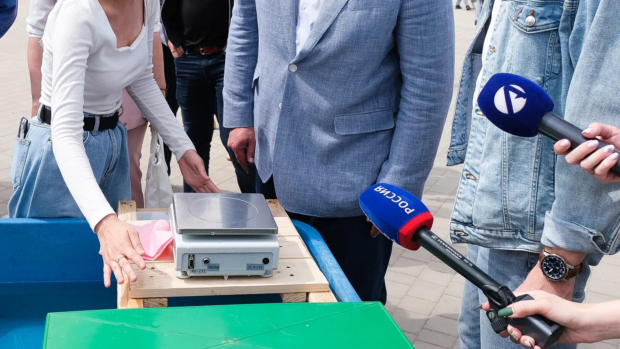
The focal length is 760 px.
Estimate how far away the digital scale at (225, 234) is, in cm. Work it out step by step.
Endpoints: (172, 228), (277, 228)
True size ≈ 26.8 cm
Apparent size = 277 − 172 = 105 px
Depth = focal length × true size / apparent size = 760 × 26.8 / 105 = 194.0 cm
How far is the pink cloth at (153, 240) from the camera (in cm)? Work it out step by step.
Endpoints: (150, 222), (161, 257)
True size ≈ 10.3 cm
Apparent size = √((161 − 150)² + (257 − 222)²) = 37 px
Depth = focal length × true size / apparent size = 760 × 10.3 / 37 = 211.6 cm
